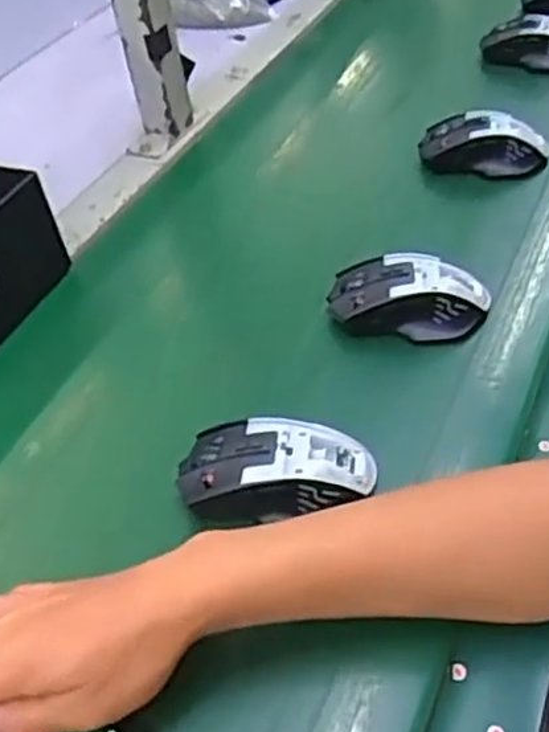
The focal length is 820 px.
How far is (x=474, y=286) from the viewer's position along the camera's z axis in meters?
0.601

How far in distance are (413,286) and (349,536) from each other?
0.232m

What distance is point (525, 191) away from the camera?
71.1 centimetres

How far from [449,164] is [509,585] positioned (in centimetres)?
43.8

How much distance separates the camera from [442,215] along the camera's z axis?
0.722m

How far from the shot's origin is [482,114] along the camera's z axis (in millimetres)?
732

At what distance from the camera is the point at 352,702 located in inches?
16.01

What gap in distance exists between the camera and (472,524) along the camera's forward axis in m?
0.396

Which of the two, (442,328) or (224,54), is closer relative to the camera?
(442,328)

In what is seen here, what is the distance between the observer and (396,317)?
57.8 cm

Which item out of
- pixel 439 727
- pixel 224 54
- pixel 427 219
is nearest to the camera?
pixel 439 727

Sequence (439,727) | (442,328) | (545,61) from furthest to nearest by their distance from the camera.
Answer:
1. (545,61)
2. (442,328)
3. (439,727)

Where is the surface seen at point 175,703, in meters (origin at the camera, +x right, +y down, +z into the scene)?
(-0.049, 0.168, 0.416)

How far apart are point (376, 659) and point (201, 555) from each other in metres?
0.106

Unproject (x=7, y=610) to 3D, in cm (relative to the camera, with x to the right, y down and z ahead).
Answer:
(-13.2, 12.2, 42.4)

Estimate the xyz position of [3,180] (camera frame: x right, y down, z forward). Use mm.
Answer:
(-211, -145, 668)

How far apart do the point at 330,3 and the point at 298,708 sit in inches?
36.73

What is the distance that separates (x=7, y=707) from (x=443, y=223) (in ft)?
1.684

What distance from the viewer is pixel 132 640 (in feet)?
1.263

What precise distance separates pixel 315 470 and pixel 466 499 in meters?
0.106

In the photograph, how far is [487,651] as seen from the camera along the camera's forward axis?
41.3 centimetres

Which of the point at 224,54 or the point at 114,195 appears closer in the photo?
the point at 114,195

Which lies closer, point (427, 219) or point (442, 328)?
point (442, 328)
